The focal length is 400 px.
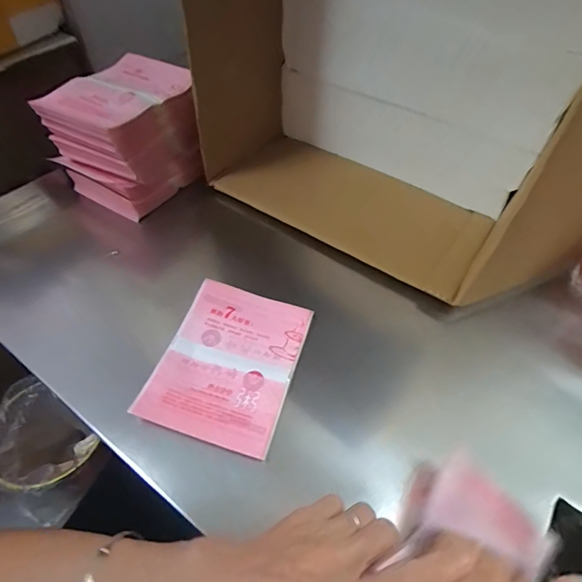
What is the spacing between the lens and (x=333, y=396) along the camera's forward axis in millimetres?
756

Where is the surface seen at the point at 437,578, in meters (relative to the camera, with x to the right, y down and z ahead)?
(0.087, 0.171, 0.240)

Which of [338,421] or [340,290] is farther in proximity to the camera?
[338,421]

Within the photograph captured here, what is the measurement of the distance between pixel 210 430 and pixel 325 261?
35.2 cm

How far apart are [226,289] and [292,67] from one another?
35.0cm

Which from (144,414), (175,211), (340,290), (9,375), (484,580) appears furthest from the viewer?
(9,375)

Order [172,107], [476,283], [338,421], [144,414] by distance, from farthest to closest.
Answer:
1. [338,421]
2. [172,107]
3. [476,283]
4. [144,414]

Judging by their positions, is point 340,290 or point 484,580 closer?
point 484,580

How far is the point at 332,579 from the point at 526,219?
310mm

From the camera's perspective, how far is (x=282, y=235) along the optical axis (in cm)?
58.2

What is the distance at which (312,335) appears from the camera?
0.720 meters

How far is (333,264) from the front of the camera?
64.3 centimetres

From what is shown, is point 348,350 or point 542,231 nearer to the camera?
point 542,231

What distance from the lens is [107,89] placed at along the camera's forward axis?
47.0 centimetres

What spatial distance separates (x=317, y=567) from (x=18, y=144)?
0.660m

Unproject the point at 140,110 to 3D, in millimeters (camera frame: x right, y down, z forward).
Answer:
(-177, -212, 471)

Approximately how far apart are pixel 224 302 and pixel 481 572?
1.009 feet

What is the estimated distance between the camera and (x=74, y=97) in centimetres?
47.0

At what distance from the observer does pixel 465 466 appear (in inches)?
11.77

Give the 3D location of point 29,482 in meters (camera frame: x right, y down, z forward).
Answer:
(-0.469, 0.345, 0.722)

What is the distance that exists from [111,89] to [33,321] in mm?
663

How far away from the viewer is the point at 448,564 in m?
0.244

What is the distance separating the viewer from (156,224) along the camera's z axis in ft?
1.746
